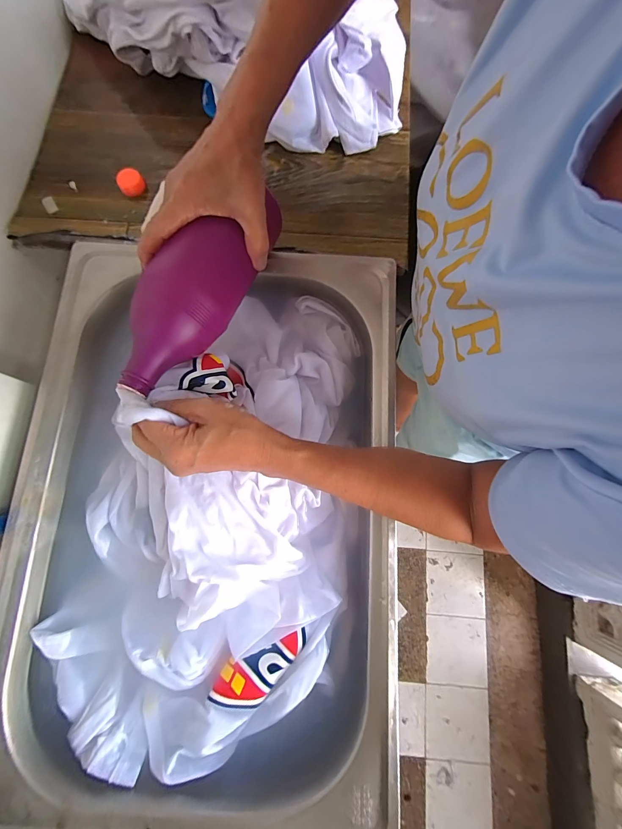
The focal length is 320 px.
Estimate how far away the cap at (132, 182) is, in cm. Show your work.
Endpoints: (115, 183), (145, 183)
Physical span ≈ 3.9 cm
Apparent span = 145 − 115 = 30 px
Depth = focal length × physical span / apparent span = 320 × 3.9 / 30 = 41.6 cm
